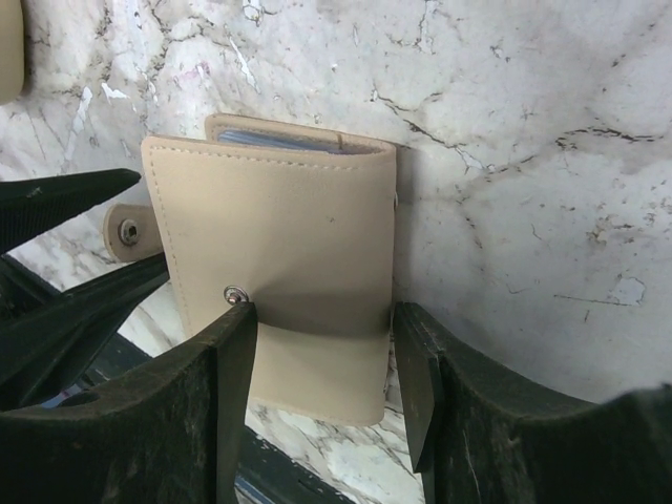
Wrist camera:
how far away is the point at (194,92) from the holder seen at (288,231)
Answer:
76 mm
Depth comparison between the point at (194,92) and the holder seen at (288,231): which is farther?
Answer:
the point at (194,92)
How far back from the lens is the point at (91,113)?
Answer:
221 mm
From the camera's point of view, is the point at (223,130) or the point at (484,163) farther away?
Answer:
the point at (223,130)
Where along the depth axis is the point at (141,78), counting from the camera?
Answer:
186 mm
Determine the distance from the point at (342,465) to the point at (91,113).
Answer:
209 mm
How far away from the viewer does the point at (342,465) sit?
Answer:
219 mm
